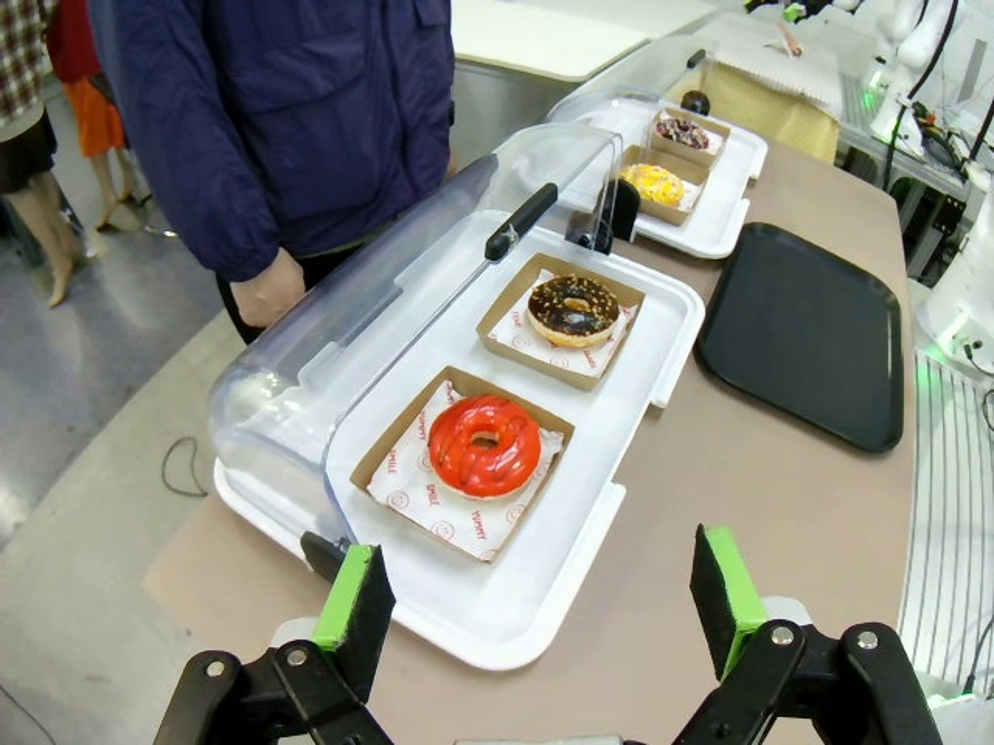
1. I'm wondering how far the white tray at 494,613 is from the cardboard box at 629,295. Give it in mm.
Approx. 363mm
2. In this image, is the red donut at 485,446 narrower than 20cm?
Yes
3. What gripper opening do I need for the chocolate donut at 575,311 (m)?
Approx. 0.094m
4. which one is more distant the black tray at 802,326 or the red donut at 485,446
The black tray
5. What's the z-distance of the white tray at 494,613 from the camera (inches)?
Approx. 15.6in
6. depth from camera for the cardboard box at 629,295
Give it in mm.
Approx. 590mm
